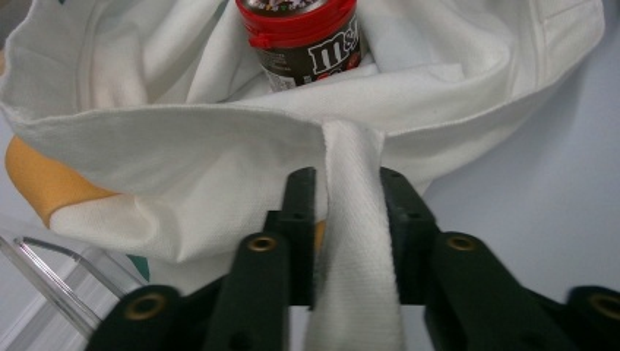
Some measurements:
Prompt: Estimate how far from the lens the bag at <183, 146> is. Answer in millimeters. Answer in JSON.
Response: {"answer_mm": 99}

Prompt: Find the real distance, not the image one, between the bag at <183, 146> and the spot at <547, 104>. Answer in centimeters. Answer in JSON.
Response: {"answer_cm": 20.0}

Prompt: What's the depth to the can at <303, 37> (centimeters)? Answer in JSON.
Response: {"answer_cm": 15.9}

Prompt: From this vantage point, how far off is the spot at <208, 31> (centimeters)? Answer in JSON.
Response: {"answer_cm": 20.6}

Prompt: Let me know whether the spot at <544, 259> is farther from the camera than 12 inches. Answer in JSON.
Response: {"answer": false}

